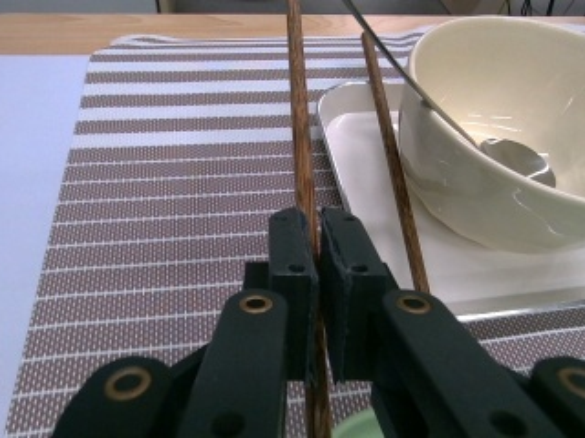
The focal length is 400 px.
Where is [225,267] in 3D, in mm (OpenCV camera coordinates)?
(-30, 22, 176)

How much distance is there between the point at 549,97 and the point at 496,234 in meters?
0.096

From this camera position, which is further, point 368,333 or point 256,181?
point 256,181

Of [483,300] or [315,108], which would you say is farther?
[315,108]

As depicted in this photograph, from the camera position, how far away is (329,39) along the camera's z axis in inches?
12.69

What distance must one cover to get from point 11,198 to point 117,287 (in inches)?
3.02

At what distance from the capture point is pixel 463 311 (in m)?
0.176

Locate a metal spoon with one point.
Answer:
[514, 157]

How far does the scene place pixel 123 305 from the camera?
16.0 centimetres

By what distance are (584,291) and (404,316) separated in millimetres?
171

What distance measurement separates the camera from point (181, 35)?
0.319 metres

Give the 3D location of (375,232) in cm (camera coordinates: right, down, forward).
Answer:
(4.0, 0.7, 19.6)

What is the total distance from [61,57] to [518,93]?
0.279 m

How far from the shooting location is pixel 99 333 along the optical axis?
152 millimetres

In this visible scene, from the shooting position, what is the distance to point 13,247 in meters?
0.169

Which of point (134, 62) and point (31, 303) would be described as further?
point (134, 62)

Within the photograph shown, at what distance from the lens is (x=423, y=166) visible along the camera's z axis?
16.8 cm

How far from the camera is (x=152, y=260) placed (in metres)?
0.174
